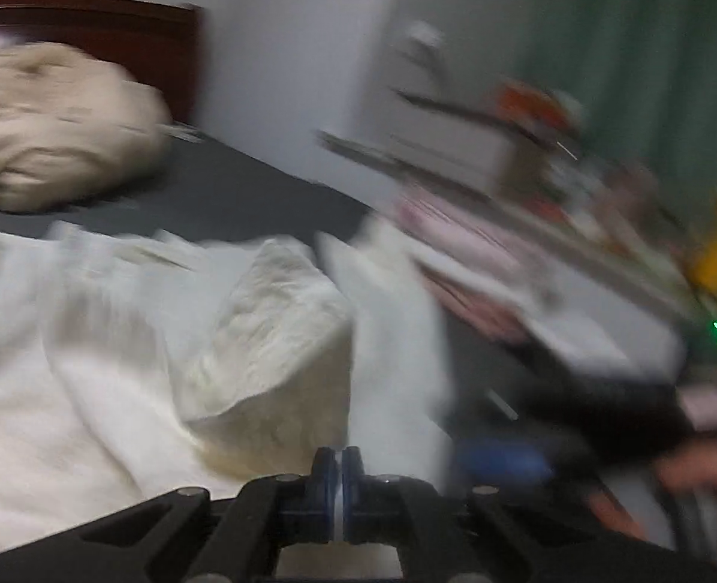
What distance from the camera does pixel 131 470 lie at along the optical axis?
209 millimetres

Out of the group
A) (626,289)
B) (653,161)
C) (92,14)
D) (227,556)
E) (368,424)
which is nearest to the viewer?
(227,556)

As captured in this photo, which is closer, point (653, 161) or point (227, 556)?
point (227, 556)

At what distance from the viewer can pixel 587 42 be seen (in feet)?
3.78

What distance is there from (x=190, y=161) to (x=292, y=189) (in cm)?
33.3

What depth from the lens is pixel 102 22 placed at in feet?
4.54

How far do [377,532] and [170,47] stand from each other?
2.08 m

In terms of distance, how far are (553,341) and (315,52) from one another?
3.759 ft

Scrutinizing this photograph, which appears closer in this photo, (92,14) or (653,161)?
(653,161)

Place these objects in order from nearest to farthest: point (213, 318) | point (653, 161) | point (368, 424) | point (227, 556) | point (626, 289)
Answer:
point (227, 556)
point (368, 424)
point (213, 318)
point (626, 289)
point (653, 161)

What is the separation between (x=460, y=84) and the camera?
1.25 meters

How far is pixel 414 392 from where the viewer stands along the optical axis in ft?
1.24

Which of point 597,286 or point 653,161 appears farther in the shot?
point 653,161

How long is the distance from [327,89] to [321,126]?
0.12 meters

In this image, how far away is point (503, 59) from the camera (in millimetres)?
1283

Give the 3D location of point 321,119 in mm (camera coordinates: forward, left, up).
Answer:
(1215, 103, 497)

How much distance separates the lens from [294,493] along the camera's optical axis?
0.310 feet

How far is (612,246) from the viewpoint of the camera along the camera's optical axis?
2.290 feet

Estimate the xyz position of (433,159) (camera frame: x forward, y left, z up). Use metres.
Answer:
(0.860, -0.150, 0.266)

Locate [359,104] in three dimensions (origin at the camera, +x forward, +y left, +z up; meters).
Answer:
(1.113, -0.006, 0.500)

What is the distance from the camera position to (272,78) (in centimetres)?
141.4

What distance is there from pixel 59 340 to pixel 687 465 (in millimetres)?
421

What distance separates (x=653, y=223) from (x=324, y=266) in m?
0.88
